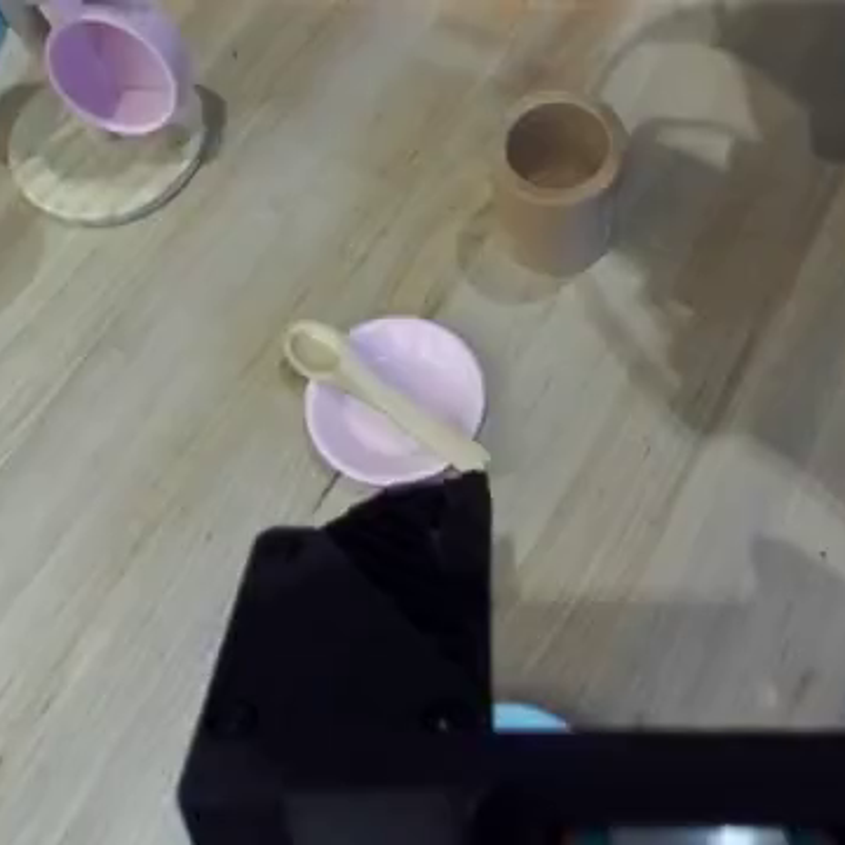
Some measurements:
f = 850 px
Would you say the wooden cup is wider than 3 centimetres? (Y/N)
Y.
Give me a length estimate for the wooden cup. Measure in cm. Roughly is fine.
8
How far is it from the pink mug at (116,48) over to the wooden cup at (559,163) in cm? Roughly is fine.
20
What's the distance to the pink plate from the camera position in cm? Roughly is fine.
39
